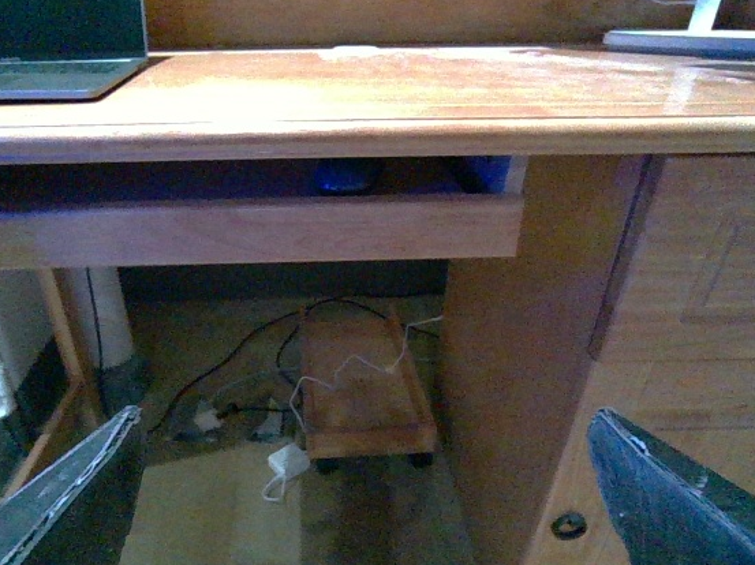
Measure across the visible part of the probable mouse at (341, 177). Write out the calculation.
True size: about 4.7 cm
Opposite edges: (314, 177), (377, 177)
Size in the image = 377 - 314 = 63 px
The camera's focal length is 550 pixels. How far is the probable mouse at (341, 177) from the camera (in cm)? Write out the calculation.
Distance = focal length * true size / size in the image = 550 * 4.7 / 63 = 41.0 cm
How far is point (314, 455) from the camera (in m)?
1.062
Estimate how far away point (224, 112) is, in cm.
40.7
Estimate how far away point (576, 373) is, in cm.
54.3
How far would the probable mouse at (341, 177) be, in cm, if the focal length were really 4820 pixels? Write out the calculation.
Distance = focal length * true size / size in the image = 4820 * 4.7 / 63 = 359.6 cm
